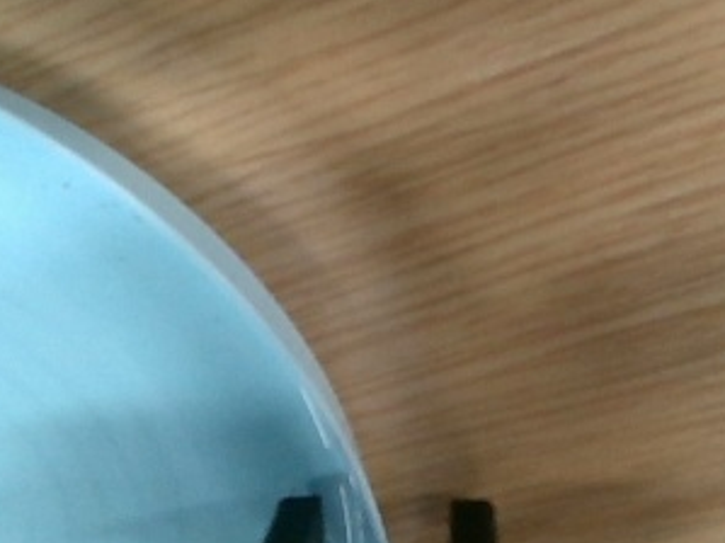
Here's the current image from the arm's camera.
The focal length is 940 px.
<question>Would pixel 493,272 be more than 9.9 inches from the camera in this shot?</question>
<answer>nope</answer>
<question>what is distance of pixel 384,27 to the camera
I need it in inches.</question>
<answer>4.9 inches</answer>
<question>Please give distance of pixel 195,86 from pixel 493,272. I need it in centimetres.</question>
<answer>5.1 centimetres</answer>
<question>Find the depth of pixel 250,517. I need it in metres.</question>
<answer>0.166 metres</answer>
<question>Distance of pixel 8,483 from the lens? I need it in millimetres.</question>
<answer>172 millimetres</answer>
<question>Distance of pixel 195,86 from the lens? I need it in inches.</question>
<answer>5.3 inches</answer>
